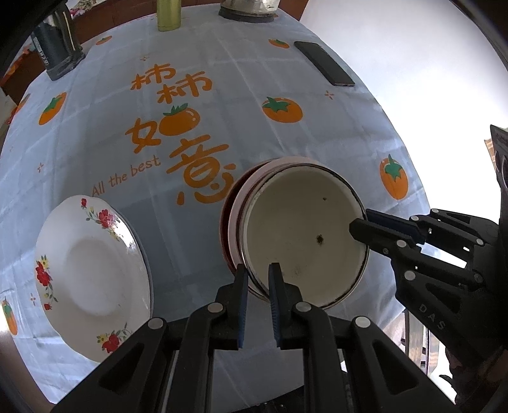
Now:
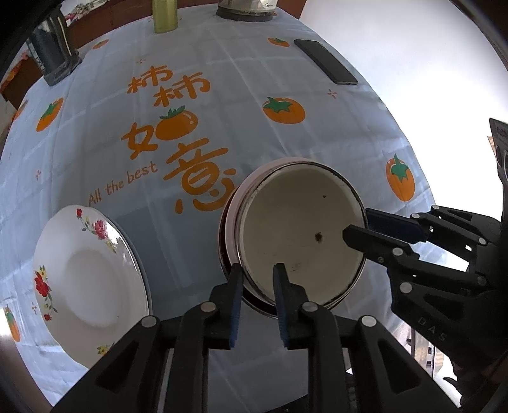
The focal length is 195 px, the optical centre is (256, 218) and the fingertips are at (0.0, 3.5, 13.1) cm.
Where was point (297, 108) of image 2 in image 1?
[295, 108]
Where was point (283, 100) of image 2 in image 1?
[282, 100]
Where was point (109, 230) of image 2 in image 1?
[113, 219]
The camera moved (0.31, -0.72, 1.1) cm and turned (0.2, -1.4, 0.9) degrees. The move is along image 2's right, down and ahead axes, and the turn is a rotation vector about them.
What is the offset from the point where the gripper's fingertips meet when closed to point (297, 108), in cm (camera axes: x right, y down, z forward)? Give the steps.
Match in image 1: (295, 108)
Lens distortion: too large to triangulate
Depth by eye ≈ 24.8 cm
Right of the camera ≈ 6.1 cm
Down from the camera ≈ -16.1 cm
Offset = (right, down, depth) − fingertips = (6.1, -16.1, 24.8) − (0.0, 3.5, 13.1) = (6.1, -19.6, 11.7) cm
If I closed now, would that point be between the fingertips? no
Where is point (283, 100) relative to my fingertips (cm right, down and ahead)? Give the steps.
Match in image 1: (282, 100)
Lens distortion: too large to triangulate
Depth by eye ≈ 24.7 cm
Right of the camera ≈ 4.0 cm
Down from the camera ≈ -17.4 cm
Offset = (right, down, depth) − fingertips = (4.0, -17.4, 24.7) − (0.0, 3.5, 13.1) = (4.0, -20.9, 11.6) cm
If I closed now, would that point be between the fingertips? no
